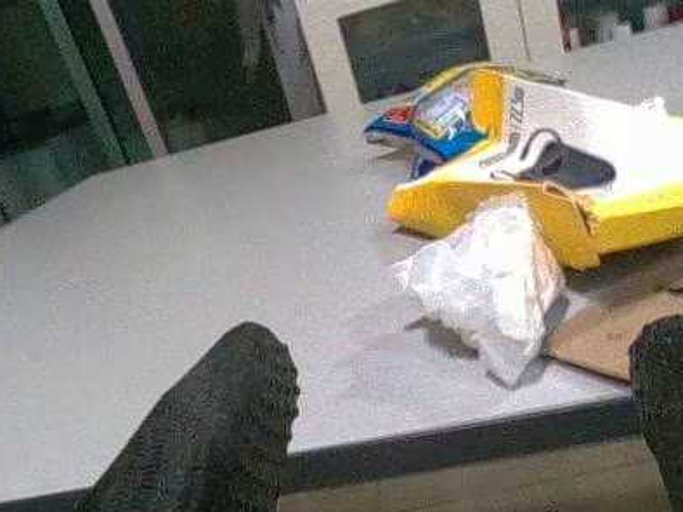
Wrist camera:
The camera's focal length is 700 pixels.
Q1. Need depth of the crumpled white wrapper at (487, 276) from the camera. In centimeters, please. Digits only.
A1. 25.1

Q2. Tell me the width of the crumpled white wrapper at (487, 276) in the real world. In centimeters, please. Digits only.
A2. 4.6

